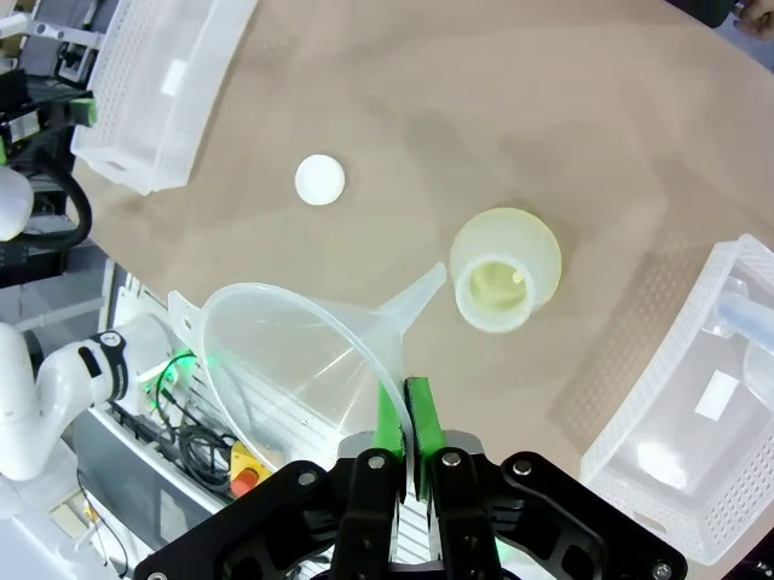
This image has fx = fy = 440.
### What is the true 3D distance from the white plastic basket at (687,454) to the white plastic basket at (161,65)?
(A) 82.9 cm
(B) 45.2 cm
(A)

